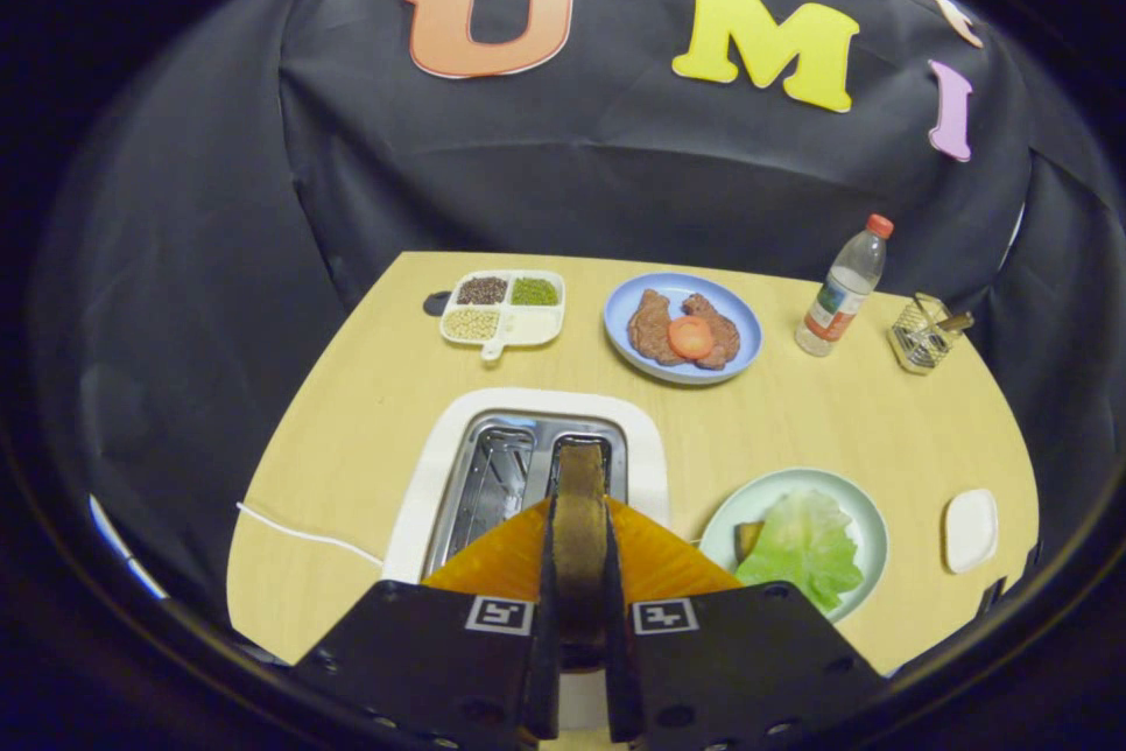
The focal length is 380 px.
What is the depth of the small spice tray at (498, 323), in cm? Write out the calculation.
Physical size: about 15.8 cm
Edges: (442, 315), (563, 315)
Apparent size = 563 - 442 = 121 px
Distance from the camera = focal length * physical size / apparent size = 380 * 15.8 / 121 = 49.6 cm
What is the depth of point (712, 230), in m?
0.68
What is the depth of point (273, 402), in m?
0.54
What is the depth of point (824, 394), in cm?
41.4
